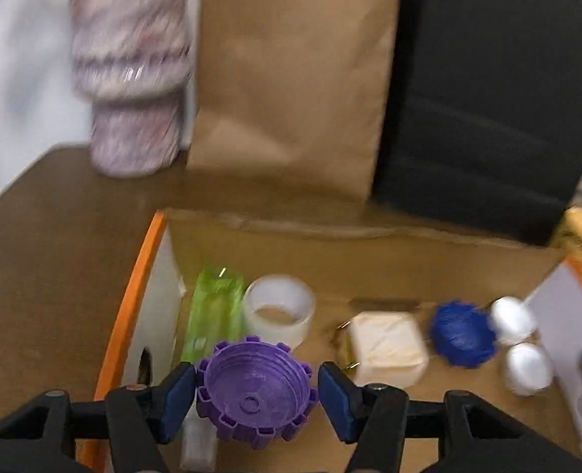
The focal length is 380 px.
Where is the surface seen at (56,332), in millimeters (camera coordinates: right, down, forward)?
(-161, 63, 216)

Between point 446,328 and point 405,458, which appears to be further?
point 446,328

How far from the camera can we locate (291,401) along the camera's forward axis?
0.489 feet

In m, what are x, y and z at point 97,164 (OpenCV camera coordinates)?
(-0.223, -0.090, 0.394)

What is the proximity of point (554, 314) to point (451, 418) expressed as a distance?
26.3 centimetres

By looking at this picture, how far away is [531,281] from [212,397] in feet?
0.938

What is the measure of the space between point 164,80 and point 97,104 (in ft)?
0.261

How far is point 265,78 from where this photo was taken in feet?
1.226

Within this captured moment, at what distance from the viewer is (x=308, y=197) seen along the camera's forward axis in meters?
0.400

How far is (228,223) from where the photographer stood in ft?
0.750

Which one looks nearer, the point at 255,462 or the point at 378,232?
the point at 255,462

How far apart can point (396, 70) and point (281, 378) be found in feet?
1.066

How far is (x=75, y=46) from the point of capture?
0.296m

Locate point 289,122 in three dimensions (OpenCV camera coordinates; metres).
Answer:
(0.000, -0.122, 0.390)

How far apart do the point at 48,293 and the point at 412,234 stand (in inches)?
10.63

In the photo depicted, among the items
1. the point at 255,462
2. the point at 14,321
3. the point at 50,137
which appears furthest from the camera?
the point at 50,137

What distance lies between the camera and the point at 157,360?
183 millimetres

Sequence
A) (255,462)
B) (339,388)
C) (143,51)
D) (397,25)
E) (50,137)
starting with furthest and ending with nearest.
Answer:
(50,137)
(397,25)
(143,51)
(255,462)
(339,388)

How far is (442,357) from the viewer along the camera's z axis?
0.803 feet

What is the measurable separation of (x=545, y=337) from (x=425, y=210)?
19.2cm

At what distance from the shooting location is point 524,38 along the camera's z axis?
28.4 centimetres

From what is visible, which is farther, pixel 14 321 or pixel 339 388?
pixel 14 321

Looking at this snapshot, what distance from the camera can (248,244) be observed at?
23.8cm
